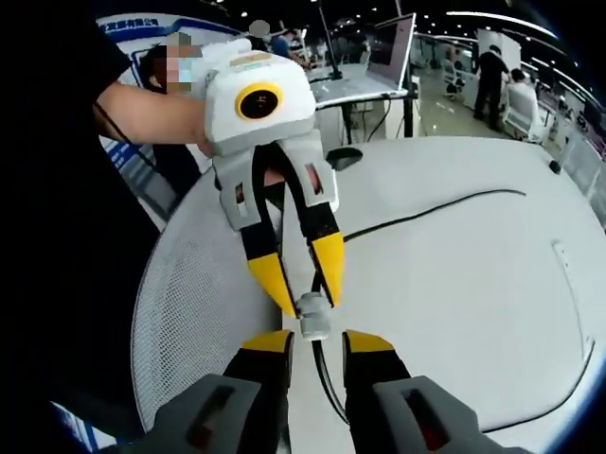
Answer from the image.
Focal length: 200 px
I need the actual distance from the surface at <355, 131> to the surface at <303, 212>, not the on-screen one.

91 inches

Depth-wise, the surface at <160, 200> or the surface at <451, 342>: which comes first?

the surface at <451, 342>

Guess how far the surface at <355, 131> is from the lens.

81 inches

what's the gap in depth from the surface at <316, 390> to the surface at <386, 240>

4 inches

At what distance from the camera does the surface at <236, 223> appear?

5 inches

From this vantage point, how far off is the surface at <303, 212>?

5 inches

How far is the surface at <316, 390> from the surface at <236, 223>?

8 inches

